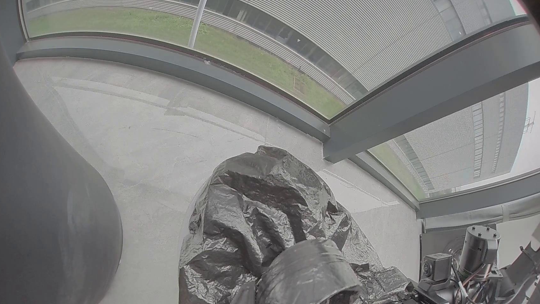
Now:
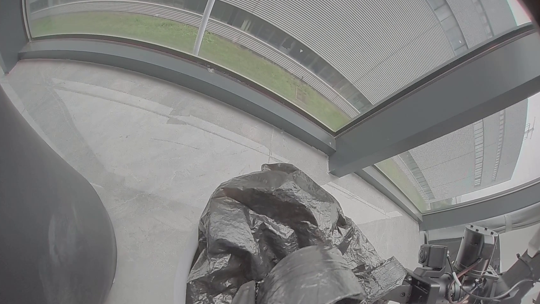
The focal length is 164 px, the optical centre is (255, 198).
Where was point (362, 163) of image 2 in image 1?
[355, 148]
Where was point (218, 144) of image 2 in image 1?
[216, 132]
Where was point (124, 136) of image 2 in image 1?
[127, 127]
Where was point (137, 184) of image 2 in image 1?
[141, 171]
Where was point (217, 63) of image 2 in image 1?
[214, 55]
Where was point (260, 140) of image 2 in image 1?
[256, 128]
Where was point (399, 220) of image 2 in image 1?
[396, 208]
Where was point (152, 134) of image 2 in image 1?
[153, 124]
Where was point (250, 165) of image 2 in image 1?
[247, 151]
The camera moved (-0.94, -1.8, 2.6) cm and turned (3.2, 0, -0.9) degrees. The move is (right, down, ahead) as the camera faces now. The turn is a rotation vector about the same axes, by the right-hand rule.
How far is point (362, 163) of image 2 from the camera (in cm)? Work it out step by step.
In image 1: (355, 148)
Lens distortion: too large to triangulate
Estimated depth ≈ 49.2 cm
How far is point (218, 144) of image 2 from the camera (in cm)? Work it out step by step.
In image 1: (216, 132)
Lens distortion: small
Without the rotation = (216, 132) rotated by (-3.2, 0, 0.9) degrees = (218, 142)
Parallax in y = 142 - 144 = -2 px, too small to triangulate
Estimated depth ≈ 41.2 cm
